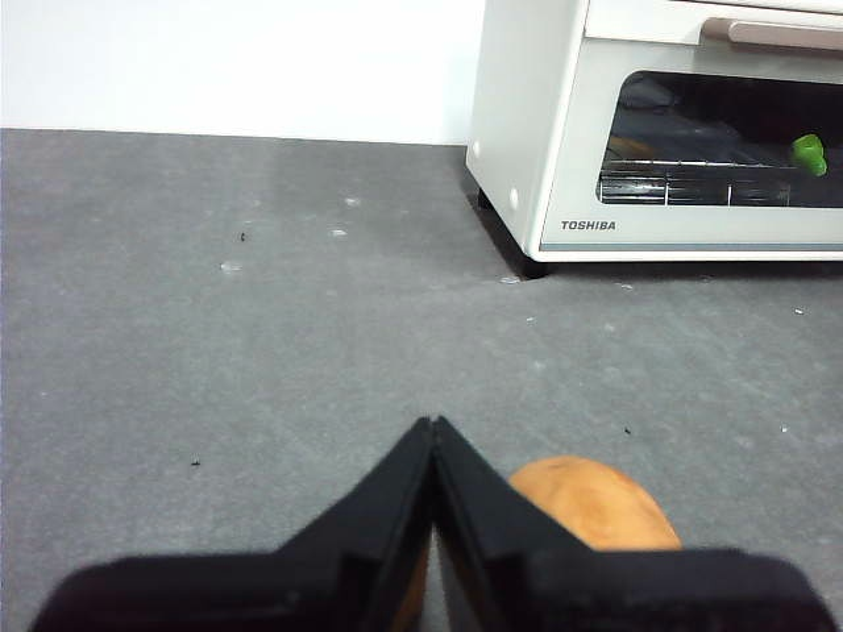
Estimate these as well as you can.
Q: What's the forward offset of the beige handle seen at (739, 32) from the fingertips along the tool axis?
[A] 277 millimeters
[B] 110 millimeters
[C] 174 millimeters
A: [A]
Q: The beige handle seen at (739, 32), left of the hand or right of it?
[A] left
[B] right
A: [B]
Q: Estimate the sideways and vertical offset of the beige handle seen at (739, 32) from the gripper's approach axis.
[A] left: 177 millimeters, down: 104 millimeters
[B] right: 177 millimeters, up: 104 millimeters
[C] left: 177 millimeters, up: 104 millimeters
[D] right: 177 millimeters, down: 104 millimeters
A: [B]
